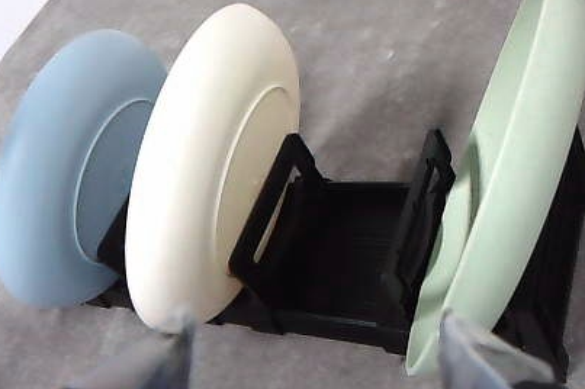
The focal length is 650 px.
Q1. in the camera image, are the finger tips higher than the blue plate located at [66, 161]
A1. No.

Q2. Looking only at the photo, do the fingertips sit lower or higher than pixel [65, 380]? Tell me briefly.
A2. The fingertips are higher in the photo.

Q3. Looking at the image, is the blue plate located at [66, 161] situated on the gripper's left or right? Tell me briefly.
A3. The blue plate located at [66, 161]? left.

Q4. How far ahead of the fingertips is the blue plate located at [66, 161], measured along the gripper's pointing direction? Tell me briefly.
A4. 0.253m along the approach axis.

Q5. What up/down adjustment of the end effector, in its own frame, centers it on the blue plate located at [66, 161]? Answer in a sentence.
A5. It's 0.045m down.

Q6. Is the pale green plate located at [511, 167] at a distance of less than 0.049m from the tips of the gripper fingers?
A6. no

